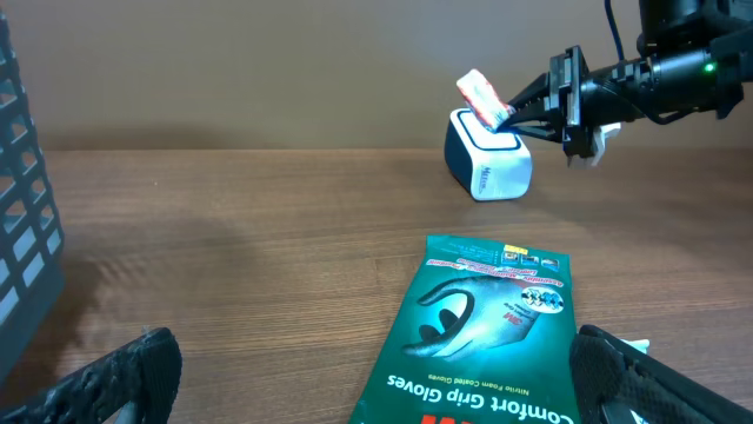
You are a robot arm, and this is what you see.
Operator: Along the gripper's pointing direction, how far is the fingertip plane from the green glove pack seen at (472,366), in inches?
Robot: 4.5
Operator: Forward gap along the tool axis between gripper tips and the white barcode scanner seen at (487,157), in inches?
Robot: 15.3
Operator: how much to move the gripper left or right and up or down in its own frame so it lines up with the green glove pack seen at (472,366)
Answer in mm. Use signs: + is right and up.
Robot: (+64, -135)
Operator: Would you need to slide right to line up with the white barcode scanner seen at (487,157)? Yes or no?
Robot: Yes
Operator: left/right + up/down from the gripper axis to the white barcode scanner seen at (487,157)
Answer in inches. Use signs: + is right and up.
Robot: (+5.3, -3.0)
